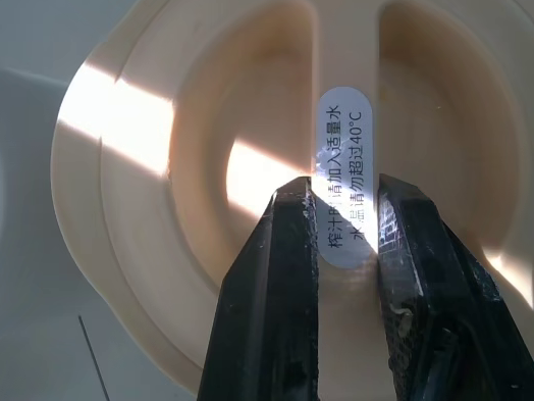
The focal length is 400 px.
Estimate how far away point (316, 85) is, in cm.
9.9
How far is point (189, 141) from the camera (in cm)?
11.1
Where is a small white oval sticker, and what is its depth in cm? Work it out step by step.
Location: (342, 179)
Edges: (340, 87), (347, 267)
Span in the image = √((347 − 340)² + (267 − 87)²) = 180 px
Real span ≈ 4.2 cm
Depth = focal length × real span ÷ span in the image = 400 × 4.2 ÷ 180 = 9.3 cm
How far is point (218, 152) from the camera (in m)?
0.118
